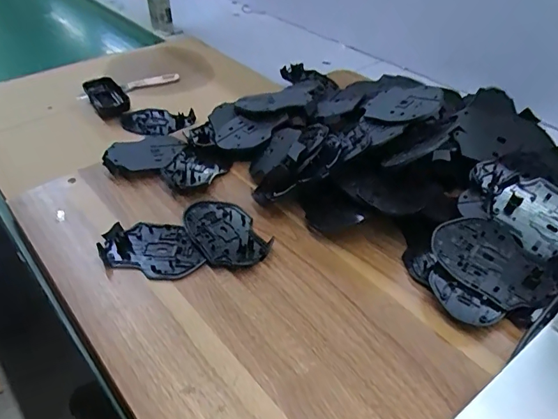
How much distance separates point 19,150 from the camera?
2.614 ft

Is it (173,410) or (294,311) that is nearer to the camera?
(173,410)

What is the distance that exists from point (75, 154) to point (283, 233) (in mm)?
512

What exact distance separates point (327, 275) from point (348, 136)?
206 millimetres

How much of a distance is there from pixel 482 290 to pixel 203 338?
0.267m

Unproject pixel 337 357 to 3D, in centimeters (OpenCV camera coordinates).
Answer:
(5.1, 12.9, 38.6)

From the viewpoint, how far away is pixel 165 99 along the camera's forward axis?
830 mm

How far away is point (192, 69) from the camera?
0.884m

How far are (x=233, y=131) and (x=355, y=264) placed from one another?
0.268 meters

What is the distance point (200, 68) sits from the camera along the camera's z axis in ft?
2.917

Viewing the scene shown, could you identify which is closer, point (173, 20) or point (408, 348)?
point (408, 348)

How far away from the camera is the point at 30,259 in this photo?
18.96 inches

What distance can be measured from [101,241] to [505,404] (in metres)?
0.402

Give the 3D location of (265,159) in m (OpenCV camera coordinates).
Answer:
(-0.017, -0.064, 0.562)

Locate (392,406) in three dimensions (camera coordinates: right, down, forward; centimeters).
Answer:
(9.2, 16.0, 36.0)

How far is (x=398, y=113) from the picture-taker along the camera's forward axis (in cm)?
55.7

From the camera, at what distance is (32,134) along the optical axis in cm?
76.6

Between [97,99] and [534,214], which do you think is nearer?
[534,214]

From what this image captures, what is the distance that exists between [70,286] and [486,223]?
1.396 feet

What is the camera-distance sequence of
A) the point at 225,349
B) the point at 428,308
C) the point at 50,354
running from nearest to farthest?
the point at 225,349 → the point at 428,308 → the point at 50,354

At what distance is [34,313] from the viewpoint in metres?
1.279

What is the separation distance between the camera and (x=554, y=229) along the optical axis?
0.448 metres

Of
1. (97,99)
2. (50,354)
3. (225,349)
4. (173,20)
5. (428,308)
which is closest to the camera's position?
(225,349)
